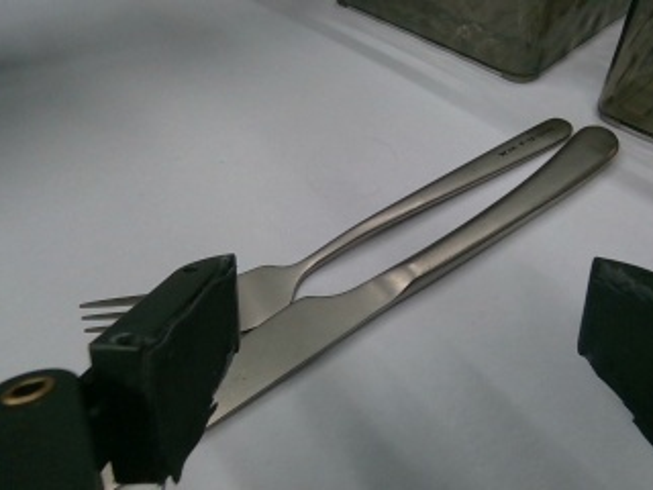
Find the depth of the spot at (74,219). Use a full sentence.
The camera is separated from the spot at (74,219) by 19.8 centimeters.
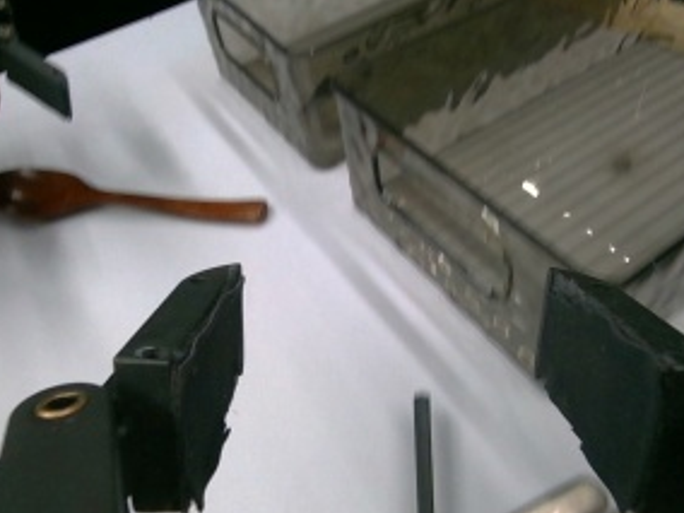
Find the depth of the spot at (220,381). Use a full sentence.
The camera is separated from the spot at (220,381) by 8.1 centimeters.
